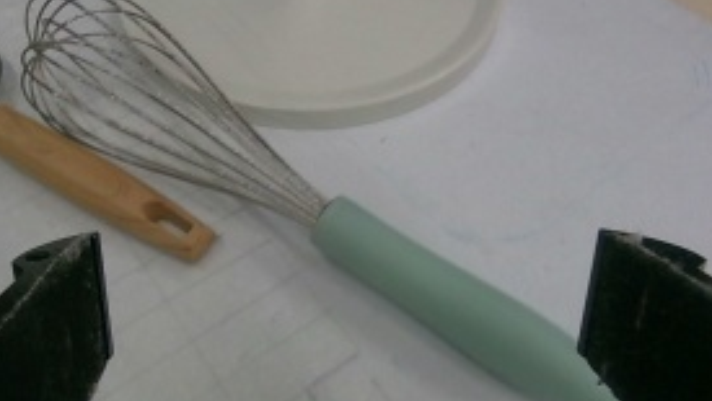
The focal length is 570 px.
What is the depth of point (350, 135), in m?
0.257
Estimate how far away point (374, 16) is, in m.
0.284
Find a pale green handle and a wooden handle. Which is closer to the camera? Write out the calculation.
Pale green handle: pixel (524, 347), depth ≈ 18.3 cm
Wooden handle: pixel (40, 151), depth ≈ 23.3 cm
Depths: 18.3 < 23.3
Closer to the camera: pale green handle
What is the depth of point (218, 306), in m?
0.214
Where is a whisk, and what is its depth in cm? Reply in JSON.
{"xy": [117, 89], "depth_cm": 27.7}
